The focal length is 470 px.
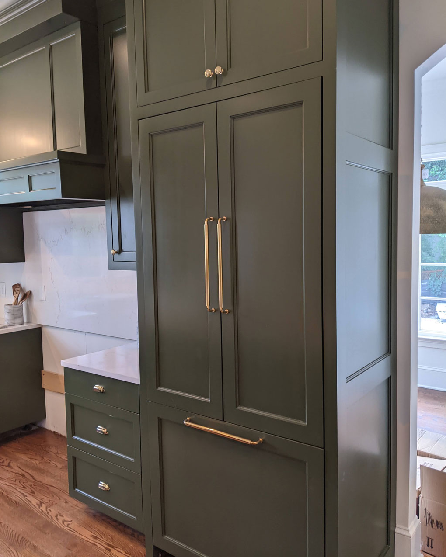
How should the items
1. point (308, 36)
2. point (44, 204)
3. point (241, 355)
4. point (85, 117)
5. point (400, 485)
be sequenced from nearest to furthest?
1. point (308, 36)
2. point (241, 355)
3. point (400, 485)
4. point (85, 117)
5. point (44, 204)

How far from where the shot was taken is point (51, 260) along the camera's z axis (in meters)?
3.52

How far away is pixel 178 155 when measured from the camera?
1860 mm

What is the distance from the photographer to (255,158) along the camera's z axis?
1.63 meters

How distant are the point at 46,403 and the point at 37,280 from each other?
0.98 meters

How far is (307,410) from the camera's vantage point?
5.19 feet

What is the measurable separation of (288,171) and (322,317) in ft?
1.63

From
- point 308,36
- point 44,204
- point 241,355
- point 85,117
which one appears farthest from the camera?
point 44,204

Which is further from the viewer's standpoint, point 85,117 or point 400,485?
point 85,117

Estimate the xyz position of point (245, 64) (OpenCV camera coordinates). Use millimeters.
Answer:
(78, -742, 1627)

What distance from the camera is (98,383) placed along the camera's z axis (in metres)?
2.33

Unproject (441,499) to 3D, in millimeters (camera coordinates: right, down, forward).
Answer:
(983, 994, 2110)

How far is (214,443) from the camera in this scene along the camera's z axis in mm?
1859

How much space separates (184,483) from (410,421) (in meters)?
1.00

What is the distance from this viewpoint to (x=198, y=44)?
1.75m

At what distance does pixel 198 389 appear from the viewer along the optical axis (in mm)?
1887

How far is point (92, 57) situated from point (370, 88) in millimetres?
1558

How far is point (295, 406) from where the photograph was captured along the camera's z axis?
161 cm

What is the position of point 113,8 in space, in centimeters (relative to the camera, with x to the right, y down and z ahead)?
(-56, -138, 241)

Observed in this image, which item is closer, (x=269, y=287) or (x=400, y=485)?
(x=269, y=287)

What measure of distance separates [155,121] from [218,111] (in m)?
0.33

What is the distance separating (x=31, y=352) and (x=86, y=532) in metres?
1.64

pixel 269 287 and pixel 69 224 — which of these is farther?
pixel 69 224
